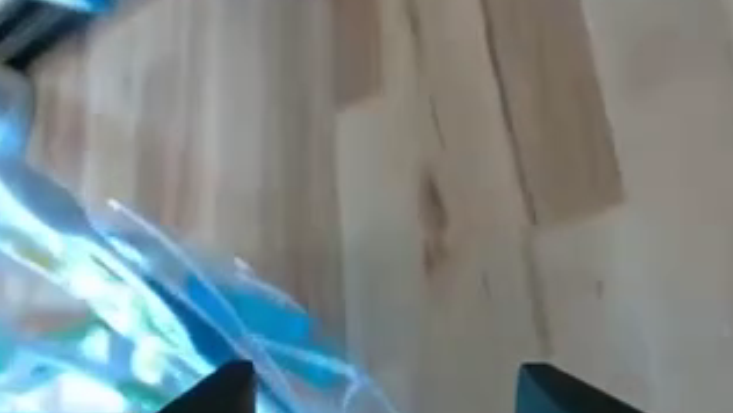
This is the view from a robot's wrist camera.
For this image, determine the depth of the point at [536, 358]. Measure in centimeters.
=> approx. 29.1 centimeters
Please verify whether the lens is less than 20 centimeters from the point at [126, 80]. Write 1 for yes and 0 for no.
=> 0
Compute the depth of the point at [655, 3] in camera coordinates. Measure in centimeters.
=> approx. 32.1 centimeters
